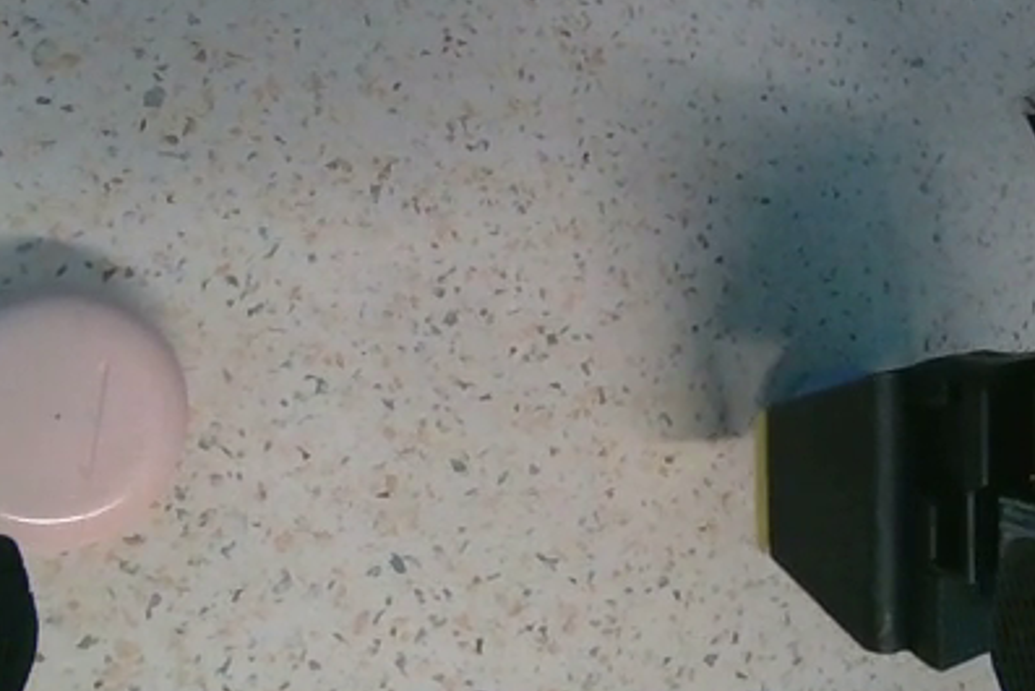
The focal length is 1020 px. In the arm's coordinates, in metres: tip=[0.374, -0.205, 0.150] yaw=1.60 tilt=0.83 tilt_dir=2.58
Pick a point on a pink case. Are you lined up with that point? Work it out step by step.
Pink case: at (48, 415)
Where the gripper would land if lowered straight down: (164, 491)
Error right in the picture ≈ -0.026 m
Error up in the picture ≈ 0.015 m
Picture right, in the arm's axes = (cos(yaw), sin(yaw)) = (cos(1.60), sin(1.60)) = (-0.029, 1.000)
Picture up, in the arm's axes = (-sin(yaw), cos(yaw)) = (-1.000, -0.029)
Move = error right × picture right + error up × picture up = -0.026 × (-0.029, 1.000) + 0.015 × (-1.000, -0.029) = (-0.014, -0.026) m
Goal = tip + move = (0.374, -0.205) + (-0.014, -0.026) = (0.360, -0.231) m
Distance to move = √((-0.014)² + (-0.026)²) = 0.030 m
Lined up (within 0.02 m)? 0.030 ≥ 0.02, so no
